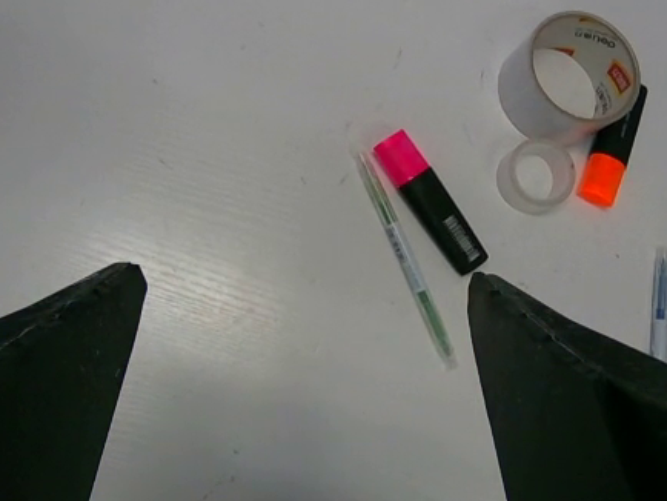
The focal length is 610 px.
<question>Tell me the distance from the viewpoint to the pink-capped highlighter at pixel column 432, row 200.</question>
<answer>39.4 centimeters</answer>
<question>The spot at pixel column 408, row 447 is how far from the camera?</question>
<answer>38.0 centimeters</answer>
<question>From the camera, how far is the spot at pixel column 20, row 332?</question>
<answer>9.8 centimeters</answer>
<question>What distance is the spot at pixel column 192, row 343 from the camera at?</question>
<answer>36.5 centimeters</answer>
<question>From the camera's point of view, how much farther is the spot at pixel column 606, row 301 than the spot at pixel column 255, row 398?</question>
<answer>5.6 centimeters</answer>
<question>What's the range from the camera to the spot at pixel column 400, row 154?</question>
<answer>39.5 centimeters</answer>
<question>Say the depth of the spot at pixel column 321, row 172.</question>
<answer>39.9 centimeters</answer>
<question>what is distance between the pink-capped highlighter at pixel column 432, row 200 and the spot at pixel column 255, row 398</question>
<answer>16.7 centimeters</answer>
